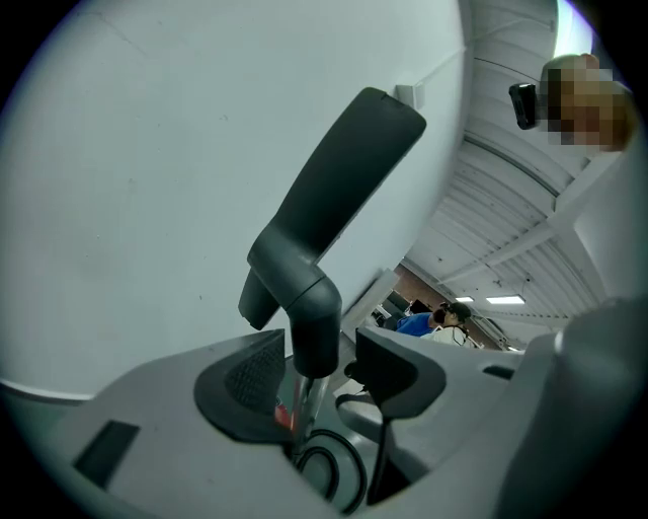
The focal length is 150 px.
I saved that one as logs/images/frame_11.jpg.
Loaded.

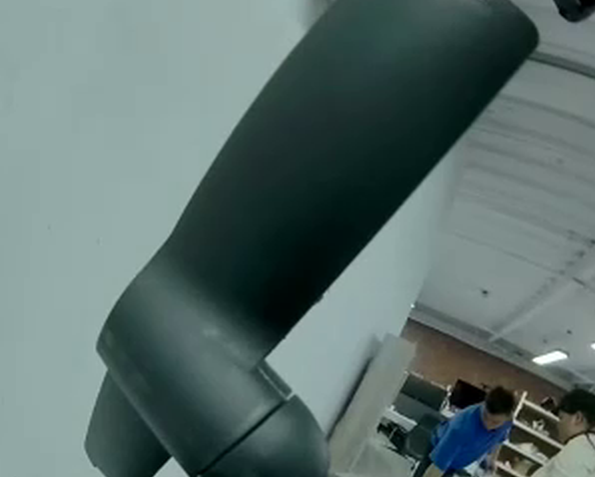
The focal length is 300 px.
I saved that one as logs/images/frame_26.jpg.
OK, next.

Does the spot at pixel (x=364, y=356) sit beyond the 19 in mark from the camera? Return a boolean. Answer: True
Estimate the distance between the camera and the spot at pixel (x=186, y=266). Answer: 3.1 in or so.
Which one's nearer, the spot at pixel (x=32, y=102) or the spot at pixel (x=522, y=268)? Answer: The spot at pixel (x=32, y=102).
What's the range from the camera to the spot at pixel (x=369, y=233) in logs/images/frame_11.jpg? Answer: Roughly 25.1 in.
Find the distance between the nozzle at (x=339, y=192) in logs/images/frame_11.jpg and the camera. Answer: It's 3.1 in away.
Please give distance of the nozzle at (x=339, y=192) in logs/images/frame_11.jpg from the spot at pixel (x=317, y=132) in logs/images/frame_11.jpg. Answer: approx 9.2 in
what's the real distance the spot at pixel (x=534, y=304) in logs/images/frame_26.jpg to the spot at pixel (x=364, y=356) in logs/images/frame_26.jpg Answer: I get 144.9 in.
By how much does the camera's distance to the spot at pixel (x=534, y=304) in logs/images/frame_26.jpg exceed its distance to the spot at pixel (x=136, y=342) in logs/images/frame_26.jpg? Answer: Close to 132.8 in.
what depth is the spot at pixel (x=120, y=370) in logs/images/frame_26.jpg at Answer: I'd estimate 2.8 in.
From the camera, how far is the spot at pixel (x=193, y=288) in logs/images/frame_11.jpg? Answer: 9.2 in or so.
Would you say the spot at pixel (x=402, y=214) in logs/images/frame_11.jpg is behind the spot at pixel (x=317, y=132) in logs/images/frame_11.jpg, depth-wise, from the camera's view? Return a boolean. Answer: True
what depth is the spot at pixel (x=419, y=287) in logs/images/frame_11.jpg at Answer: That's 217.0 in.
